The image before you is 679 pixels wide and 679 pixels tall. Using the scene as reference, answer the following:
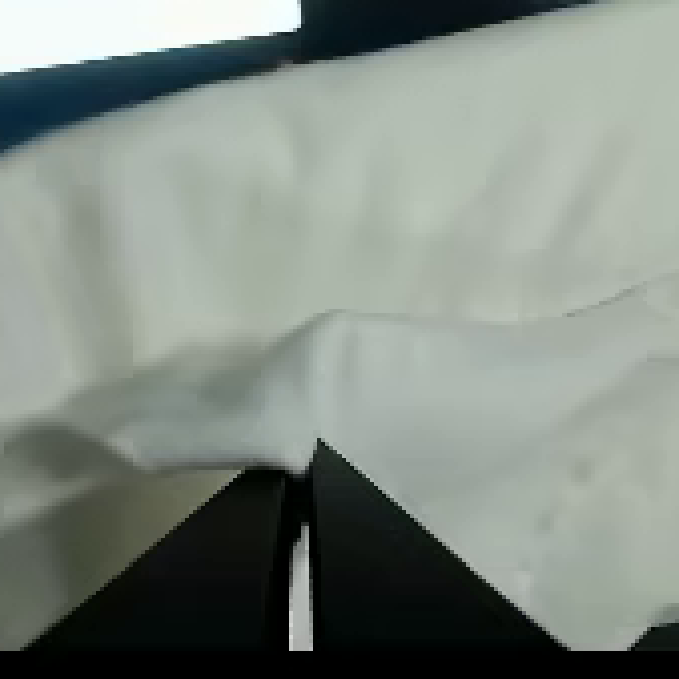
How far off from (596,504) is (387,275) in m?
0.106

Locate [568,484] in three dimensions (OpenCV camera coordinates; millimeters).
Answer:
(69, 44, 295)

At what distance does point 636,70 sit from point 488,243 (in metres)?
0.082

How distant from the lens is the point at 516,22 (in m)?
0.278

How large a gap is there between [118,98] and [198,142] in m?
0.021

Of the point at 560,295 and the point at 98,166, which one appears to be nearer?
the point at 98,166

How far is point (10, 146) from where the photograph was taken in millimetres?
206

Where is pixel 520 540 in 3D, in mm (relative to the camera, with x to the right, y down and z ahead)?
(53, 59, 288)

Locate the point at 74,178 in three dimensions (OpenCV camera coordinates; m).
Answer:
(-0.057, -0.034, 0.204)

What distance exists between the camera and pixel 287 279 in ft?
0.784

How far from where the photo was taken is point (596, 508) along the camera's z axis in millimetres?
303

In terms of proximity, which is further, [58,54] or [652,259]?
[652,259]

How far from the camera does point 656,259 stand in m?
0.320

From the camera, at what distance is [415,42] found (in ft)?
0.871

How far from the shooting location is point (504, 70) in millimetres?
275

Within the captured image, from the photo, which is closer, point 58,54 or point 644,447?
point 58,54

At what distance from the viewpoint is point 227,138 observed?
0.738ft

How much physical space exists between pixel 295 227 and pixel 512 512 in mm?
110

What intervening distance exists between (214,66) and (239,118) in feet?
0.051

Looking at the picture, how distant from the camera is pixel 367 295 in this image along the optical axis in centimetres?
25.3

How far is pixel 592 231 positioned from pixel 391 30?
90mm
